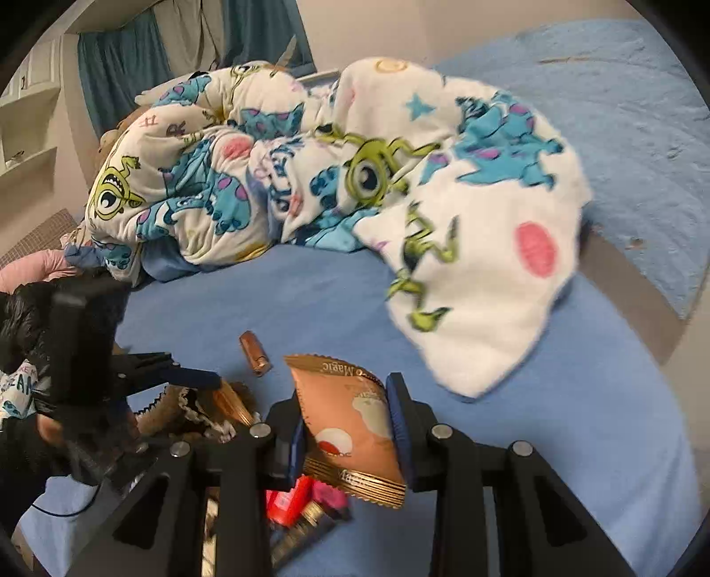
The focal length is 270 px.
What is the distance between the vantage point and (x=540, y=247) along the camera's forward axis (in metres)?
0.204

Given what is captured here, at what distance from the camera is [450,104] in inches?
14.20

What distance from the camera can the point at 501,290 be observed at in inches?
7.93

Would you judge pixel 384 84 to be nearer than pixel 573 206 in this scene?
No

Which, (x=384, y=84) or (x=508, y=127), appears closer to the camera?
(x=508, y=127)

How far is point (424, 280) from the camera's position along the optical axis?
235 millimetres

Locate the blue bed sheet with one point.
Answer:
(543, 414)

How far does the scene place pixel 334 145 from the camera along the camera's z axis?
508mm

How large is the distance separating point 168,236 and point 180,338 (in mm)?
340

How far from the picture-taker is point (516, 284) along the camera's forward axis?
0.198 m

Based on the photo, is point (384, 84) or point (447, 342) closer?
point (447, 342)

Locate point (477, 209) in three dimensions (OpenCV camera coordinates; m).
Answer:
(0.126, -0.096, 0.237)

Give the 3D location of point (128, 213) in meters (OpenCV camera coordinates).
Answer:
(-0.530, -0.222, 0.464)

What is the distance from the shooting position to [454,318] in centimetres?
21.9

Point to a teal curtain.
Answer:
(124, 58)

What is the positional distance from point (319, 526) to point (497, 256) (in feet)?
0.807

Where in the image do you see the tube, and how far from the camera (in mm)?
[255,353], 305 mm

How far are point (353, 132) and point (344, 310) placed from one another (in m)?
0.345

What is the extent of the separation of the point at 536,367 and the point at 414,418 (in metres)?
0.182

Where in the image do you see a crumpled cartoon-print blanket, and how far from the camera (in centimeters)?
(355, 178), 46.9 centimeters

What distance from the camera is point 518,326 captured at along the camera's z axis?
192 mm

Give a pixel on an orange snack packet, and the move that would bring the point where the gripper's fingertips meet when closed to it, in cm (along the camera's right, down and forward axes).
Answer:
(351,426), offset (-0.1, 0.5, -4.2)
